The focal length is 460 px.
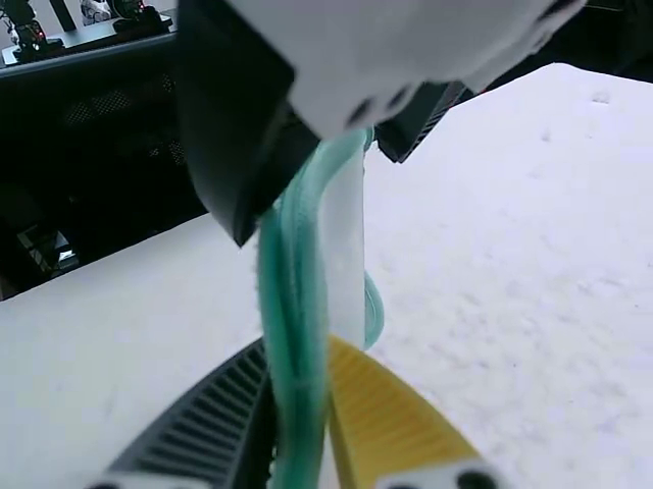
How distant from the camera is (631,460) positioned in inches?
9.66

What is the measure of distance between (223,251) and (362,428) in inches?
15.01

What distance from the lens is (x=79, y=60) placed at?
0.478 meters

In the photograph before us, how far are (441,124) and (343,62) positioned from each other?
0.537m

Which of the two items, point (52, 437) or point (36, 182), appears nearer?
point (52, 437)

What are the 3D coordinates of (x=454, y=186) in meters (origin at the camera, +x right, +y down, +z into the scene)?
(0.131, -0.061, 0.476)

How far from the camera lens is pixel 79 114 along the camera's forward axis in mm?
526

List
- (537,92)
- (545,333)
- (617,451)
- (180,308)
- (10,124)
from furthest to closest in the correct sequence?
(537,92) → (10,124) → (180,308) → (545,333) → (617,451)

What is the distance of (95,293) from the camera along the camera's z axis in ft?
1.444

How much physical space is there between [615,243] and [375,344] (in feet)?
0.702

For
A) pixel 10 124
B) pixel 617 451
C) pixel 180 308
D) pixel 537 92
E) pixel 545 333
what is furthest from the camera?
pixel 537 92

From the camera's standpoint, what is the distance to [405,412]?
0.323 ft

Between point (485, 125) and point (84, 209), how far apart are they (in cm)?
53.8

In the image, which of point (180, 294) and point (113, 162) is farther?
point (113, 162)

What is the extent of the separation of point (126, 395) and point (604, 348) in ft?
1.095

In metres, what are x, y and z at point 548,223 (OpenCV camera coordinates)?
(0.194, -0.020, 0.407)

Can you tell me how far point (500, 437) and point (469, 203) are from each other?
239 millimetres

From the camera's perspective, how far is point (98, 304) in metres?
0.427

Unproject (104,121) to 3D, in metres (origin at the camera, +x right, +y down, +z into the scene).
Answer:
(-0.265, -0.148, 0.549)

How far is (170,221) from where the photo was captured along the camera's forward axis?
0.675m

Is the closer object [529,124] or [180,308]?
[180,308]

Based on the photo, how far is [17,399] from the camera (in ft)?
1.161

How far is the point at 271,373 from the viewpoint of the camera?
114 mm
